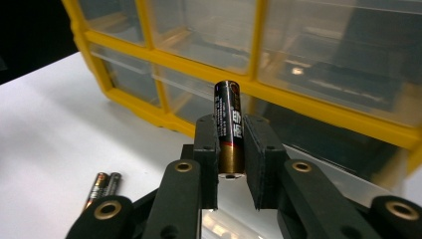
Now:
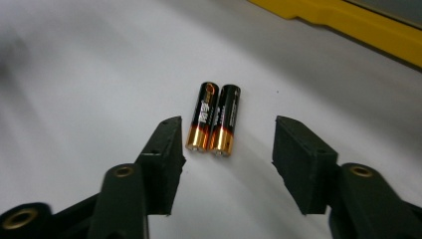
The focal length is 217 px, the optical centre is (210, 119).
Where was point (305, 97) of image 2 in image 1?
[160, 174]
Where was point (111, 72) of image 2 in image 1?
[38, 172]
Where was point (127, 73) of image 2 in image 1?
[50, 171]
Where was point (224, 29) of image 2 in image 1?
[120, 136]
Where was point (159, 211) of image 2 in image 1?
on the gripper
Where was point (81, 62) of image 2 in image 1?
[14, 167]
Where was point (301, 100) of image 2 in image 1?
[157, 176]
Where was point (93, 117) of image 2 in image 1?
[17, 206]
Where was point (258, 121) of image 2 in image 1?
[130, 193]
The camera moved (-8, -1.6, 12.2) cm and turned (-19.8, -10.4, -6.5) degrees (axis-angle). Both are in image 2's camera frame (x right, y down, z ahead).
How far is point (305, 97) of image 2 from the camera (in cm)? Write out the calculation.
Same point in image 1: (160, 174)
Lens distortion: small
Without the rotation = (160, 174) rotated by (19.8, 10.4, 6.5) degrees = (200, 94)
Disparity in x = 200 - 305 = -105 px
Pixels from centre = 200 - 210 = -10 px
Depth = (focal length * move right - pixels from centre * move ahead) / disparity = (217 * (-8) - (-10) * 12.2) / (-105) = (-1736 - (-122)) / (-105) = -1614 / (-105) = 15.4 cm
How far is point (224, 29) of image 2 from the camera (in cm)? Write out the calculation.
Same point in image 1: (120, 136)
Lens distortion: small
Without the rotation = (120, 136) rotated by (19.8, 10.4, 6.5) degrees = (164, 53)
Disparity in x = 164 - 224 = -60 px
Pixels from centre = 164 - 210 = -46 px
Depth = (focal length * move right - pixels from centre * move ahead) / disparity = (217 * (-8) - (-46) * 12.2) / (-60) = (-1736 - (-561.2)) / (-60) = -1174.8 / (-60) = 19.6 cm
